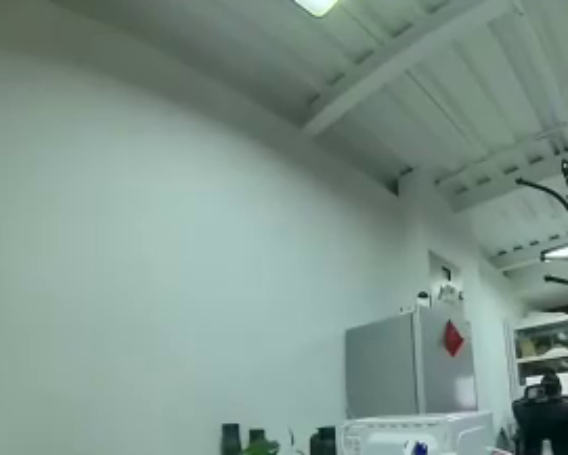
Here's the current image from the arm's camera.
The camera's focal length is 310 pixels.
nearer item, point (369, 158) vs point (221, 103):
Point (221, 103)
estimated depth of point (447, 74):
1.67 m
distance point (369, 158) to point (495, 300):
1.98 m
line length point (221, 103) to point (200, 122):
0.19 m
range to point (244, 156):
1.76 m
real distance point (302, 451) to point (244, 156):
1.44 m
